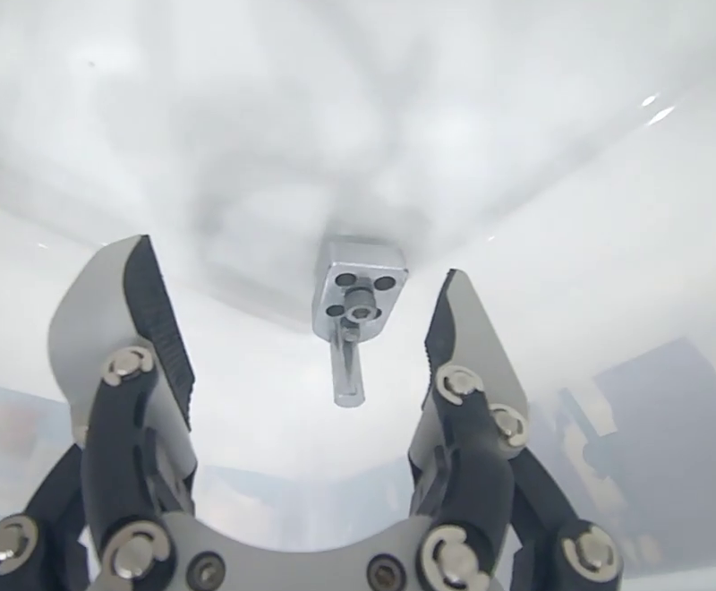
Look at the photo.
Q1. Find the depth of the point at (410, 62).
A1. 10.2 cm.

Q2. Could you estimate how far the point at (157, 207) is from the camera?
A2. 11.8 cm.

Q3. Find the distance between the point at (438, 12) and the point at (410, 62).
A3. 1.1 cm.

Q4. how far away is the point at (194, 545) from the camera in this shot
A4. 6.1 cm.

